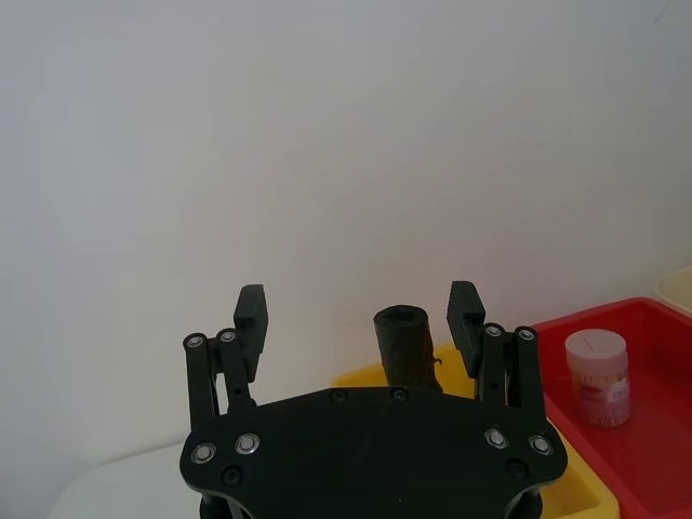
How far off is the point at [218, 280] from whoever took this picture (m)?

about 0.464 m

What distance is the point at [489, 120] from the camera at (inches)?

about 18.2 in

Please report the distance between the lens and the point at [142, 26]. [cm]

about 38.3 cm

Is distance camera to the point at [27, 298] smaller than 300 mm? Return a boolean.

false

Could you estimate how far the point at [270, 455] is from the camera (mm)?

about 101 mm

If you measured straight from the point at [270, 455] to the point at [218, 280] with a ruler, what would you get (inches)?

about 15.1 in

